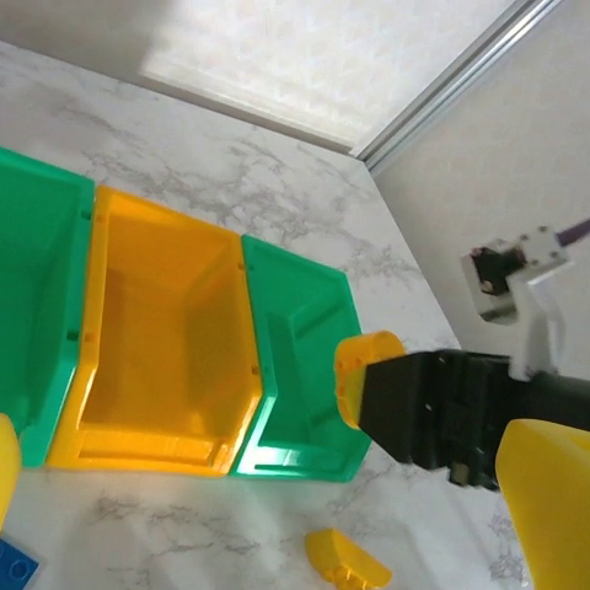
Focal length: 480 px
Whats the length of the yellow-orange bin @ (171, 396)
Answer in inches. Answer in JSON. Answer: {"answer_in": 7.2}
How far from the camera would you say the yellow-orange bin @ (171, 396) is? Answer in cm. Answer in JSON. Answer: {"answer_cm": 36.5}
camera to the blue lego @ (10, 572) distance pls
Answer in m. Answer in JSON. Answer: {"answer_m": 0.237}
